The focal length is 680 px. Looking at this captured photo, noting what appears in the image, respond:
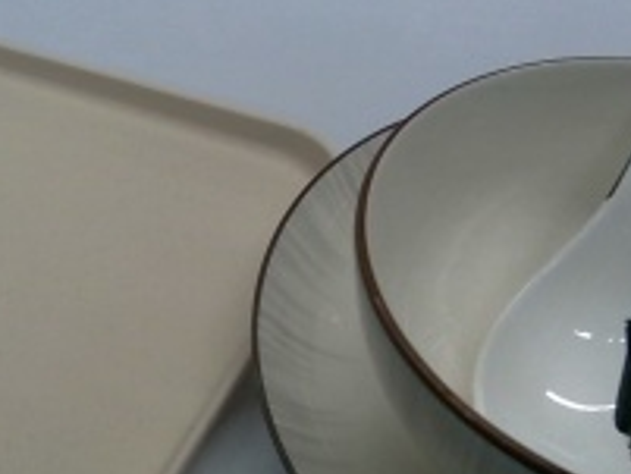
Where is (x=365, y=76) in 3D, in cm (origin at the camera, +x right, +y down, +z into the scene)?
(2.0, -6.7, 29.5)

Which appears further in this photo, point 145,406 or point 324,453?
point 145,406

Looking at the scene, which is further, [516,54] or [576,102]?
[516,54]

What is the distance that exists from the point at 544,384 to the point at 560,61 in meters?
0.08

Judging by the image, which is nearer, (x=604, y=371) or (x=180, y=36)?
(x=604, y=371)

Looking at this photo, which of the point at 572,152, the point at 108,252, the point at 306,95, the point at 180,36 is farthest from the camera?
the point at 180,36

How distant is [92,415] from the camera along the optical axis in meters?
0.18

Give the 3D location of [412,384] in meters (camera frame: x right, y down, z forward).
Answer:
(0.016, 0.025, 0.119)

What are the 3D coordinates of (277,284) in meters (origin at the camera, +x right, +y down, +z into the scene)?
(-0.011, 0.013, 0.185)

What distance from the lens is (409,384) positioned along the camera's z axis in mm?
120

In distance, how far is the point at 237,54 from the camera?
306 mm

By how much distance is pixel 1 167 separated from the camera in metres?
0.25

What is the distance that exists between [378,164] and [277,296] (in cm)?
5.1

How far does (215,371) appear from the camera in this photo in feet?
0.64

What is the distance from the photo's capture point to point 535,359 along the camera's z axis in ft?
0.57

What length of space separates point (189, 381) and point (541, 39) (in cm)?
22.0

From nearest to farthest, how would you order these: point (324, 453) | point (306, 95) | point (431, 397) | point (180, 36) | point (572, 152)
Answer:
point (431, 397) < point (324, 453) < point (572, 152) < point (306, 95) < point (180, 36)

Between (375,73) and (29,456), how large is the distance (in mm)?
205

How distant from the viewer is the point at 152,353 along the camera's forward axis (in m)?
0.20

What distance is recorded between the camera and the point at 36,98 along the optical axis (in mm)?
280

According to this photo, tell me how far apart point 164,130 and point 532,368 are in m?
0.16

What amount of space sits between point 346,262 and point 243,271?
0.04m

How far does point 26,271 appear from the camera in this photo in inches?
8.55
